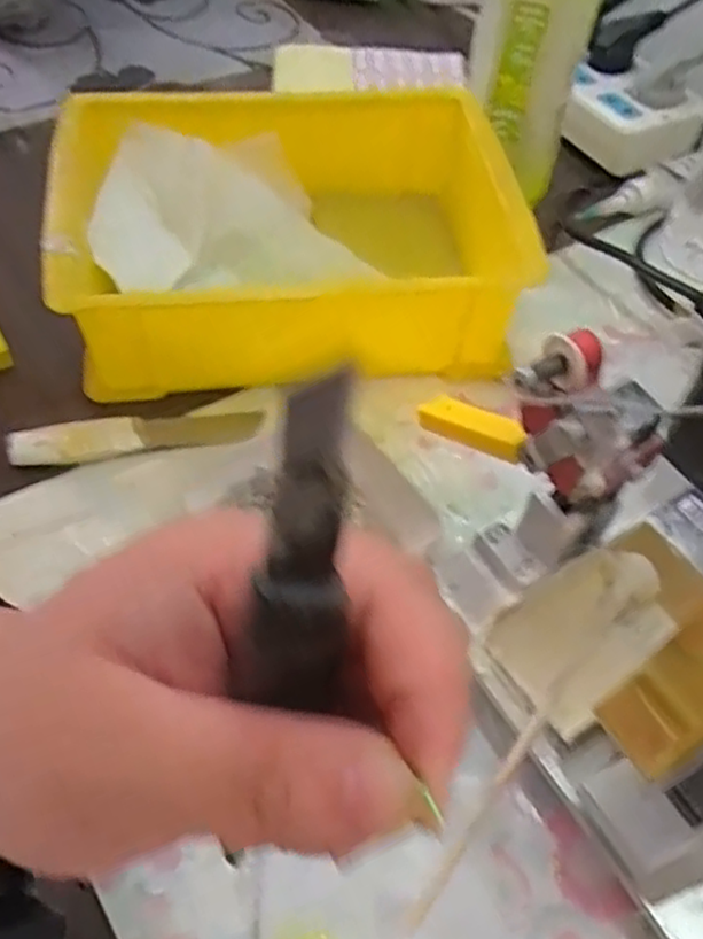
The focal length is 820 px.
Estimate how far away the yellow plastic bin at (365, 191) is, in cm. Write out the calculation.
Opposite edges: (40, 250), (544, 243)
True span ≈ 29.3 cm
Span in pixels = sqrt((544 - 40)^2 + (250 - 243)^2) = 504 px
Depth = focal length * true span / span in pixels = 820 * 29.3 / 504 = 47.7 cm
